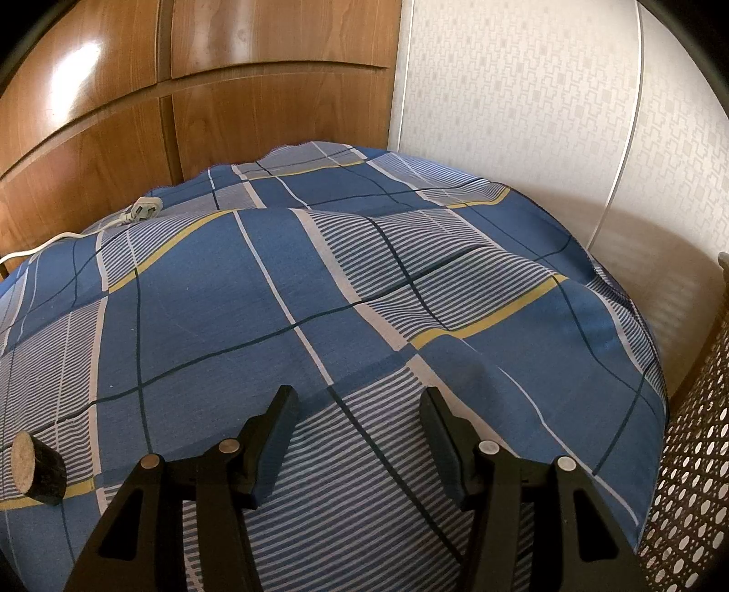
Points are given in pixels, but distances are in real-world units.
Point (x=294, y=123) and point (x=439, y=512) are 50 cm apart.
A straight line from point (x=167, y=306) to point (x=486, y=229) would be 29 cm long.
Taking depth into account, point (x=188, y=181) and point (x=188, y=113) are 11 cm apart.
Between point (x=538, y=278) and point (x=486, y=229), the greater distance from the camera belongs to point (x=486, y=229).
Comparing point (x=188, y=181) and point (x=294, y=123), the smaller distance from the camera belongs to point (x=188, y=181).
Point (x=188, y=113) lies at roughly 26 cm from the camera.
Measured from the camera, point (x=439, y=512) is 9 cm away.
